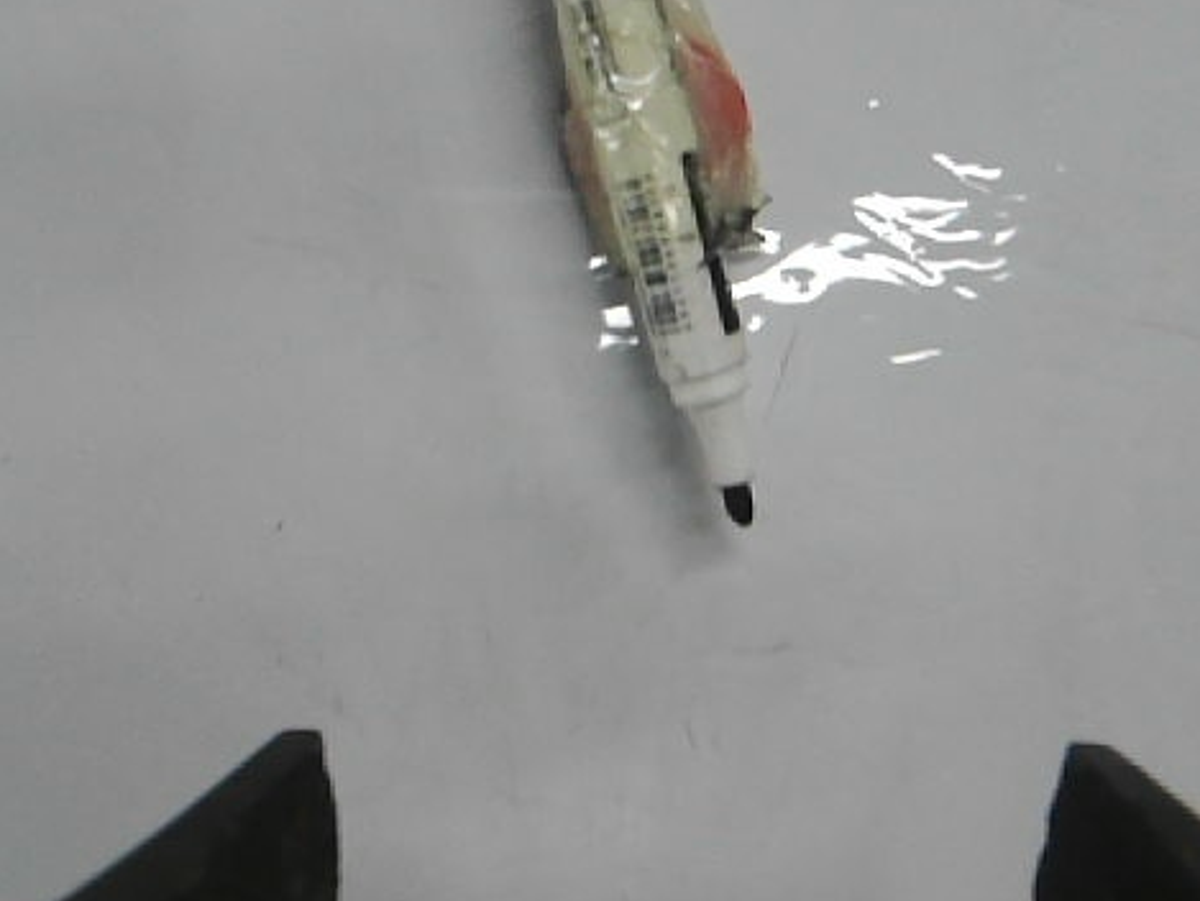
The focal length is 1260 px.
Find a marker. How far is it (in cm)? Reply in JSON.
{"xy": [658, 134], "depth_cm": 18.7}
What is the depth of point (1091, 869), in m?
0.10
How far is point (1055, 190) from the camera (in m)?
0.22
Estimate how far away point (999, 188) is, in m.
0.22
